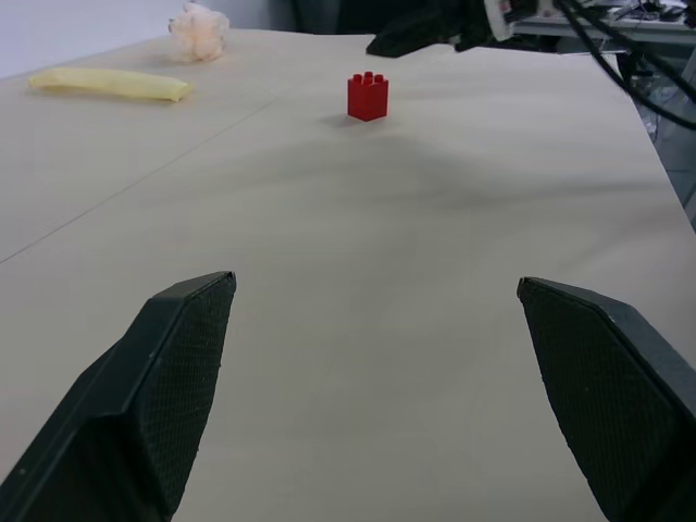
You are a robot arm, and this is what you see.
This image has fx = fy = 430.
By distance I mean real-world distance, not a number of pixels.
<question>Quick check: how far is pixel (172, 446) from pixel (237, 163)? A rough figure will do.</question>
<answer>13 inches</answer>
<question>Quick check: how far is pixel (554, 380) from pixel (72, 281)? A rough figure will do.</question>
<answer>10 inches</answer>
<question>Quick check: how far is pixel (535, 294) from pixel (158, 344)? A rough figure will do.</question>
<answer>3 inches</answer>
